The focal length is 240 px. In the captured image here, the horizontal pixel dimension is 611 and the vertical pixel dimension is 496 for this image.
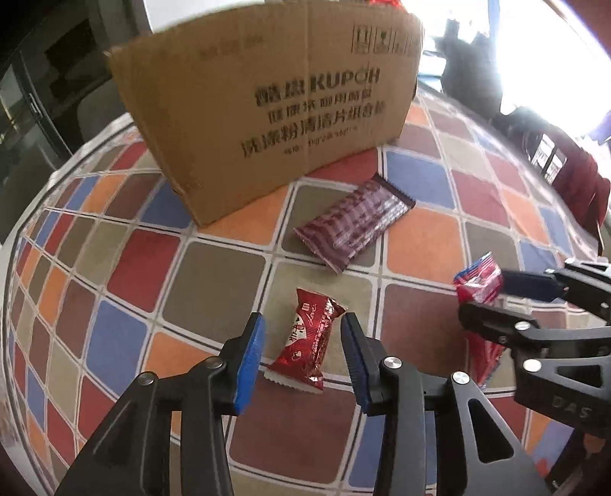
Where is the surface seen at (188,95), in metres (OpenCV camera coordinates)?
(-0.057, -0.082, 0.086)

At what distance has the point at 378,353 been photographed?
0.273 feet

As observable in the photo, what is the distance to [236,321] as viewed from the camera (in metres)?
0.143

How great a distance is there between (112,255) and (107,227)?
0.149 ft

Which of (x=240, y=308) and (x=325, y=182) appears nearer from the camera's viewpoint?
(x=240, y=308)

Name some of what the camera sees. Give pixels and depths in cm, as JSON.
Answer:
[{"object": "small red candy packet", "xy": [309, 343], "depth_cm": 11.7}]

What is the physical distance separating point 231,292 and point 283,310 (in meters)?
0.038

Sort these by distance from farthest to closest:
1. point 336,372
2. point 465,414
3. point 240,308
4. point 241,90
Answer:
point 240,308
point 336,372
point 241,90
point 465,414

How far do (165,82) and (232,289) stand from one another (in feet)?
0.437

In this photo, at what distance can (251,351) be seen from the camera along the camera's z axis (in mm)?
87

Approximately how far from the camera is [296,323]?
12.4cm

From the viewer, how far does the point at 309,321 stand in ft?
0.404

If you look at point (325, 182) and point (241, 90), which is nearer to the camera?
point (241, 90)

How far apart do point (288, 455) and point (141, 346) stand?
4.97 inches

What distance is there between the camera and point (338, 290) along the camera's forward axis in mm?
150

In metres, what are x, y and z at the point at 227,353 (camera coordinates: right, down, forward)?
(-0.030, 0.037, 0.084)

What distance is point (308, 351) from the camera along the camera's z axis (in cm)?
11.3

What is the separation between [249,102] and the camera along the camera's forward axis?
110 mm
